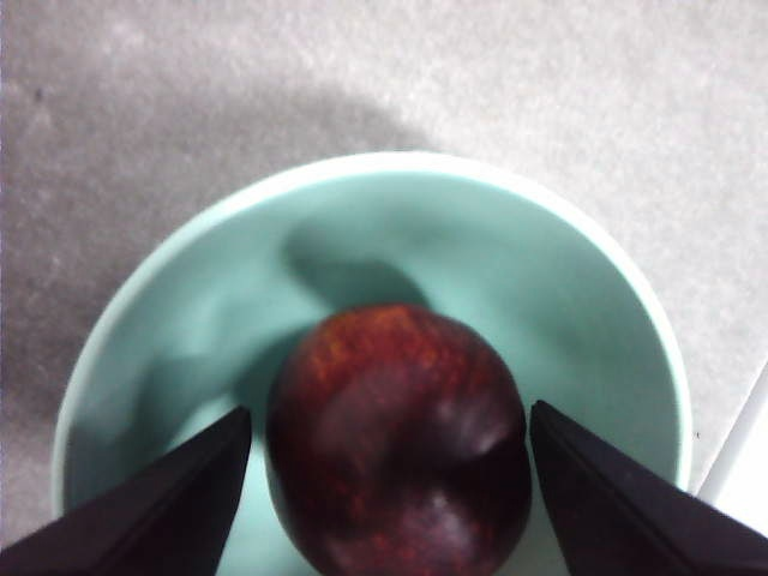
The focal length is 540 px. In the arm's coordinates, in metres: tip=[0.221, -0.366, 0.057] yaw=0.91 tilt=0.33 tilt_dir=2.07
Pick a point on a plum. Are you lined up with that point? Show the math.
Plum: at (400, 441)
Going straight down, the gripper lands at: (397, 419)
Offset right in the picture ≈ -0.004 m
Offset up in the picture ≈ 0.003 m
Picture right, in the arm's axes = (cos(yaw), sin(yaw)) = (cos(0.91), sin(0.91)) = (0.614, 0.790)
Picture up, in the arm's axes = (-sin(yaw), cos(yaw)) = (-0.790, 0.614)
Move = offset right * picture right + offset up * picture up = -0.004 * (0.614, 0.790) + 0.003 * (-0.790, 0.614) = (-0.005, -0.001) m
Goal = tip + move = (0.221, -0.366) + (-0.005, -0.001) = (0.216, -0.367) m
Length of the move = sqrt((-0.005)^2 + (-0.001)^2) = 0.005 m
Lined up (within 0.02 m)? 0.005 < 0.02, so yes
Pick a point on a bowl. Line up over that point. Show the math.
Bowl: at (180, 312)
Going straight down, the gripper lands at: (397, 419)
Offset right in the picture ≈ -0.047 m
Offset up in the picture ≈ 0.026 m
Picture right, in the arm's axes = (cos(yaw), sin(yaw)) = (cos(0.91), sin(0.91)) = (0.614, 0.790)
Picture up, in the arm's axes = (-sin(yaw), cos(yaw)) = (-0.790, 0.614)
Move = offset right * picture right + offset up * picture up = -0.047 * (0.614, 0.790) + 0.026 * (-0.790, 0.614) = (-0.049, -0.021) m
Goal = tip + move = (0.221, -0.366) + (-0.049, -0.021) = (0.172, -0.387) m
Length of the move = sqrt((-0.049)^2 + (-0.021)^2) = 0.053 m
Lined up before moving (within 0.02 m)? 0.053 >= 0.02, so no
